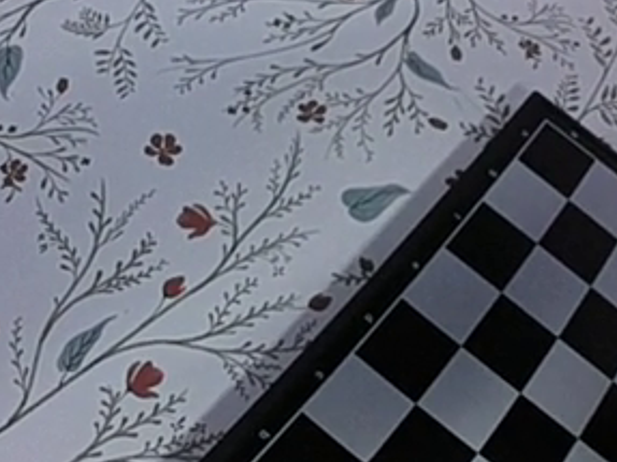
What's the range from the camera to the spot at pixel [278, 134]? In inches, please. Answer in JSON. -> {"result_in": 13.6}
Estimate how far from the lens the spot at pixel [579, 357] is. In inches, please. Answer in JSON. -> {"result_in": 11.7}
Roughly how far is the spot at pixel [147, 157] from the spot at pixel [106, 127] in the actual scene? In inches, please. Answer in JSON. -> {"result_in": 1.0}
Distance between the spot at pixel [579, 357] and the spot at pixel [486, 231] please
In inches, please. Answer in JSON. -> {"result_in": 2.7}
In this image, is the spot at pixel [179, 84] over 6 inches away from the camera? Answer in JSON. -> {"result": true}
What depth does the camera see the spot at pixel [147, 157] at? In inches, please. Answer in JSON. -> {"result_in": 13.0}
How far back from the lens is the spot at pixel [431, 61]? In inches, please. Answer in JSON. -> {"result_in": 14.9}
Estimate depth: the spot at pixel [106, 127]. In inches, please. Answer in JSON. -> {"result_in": 13.1}
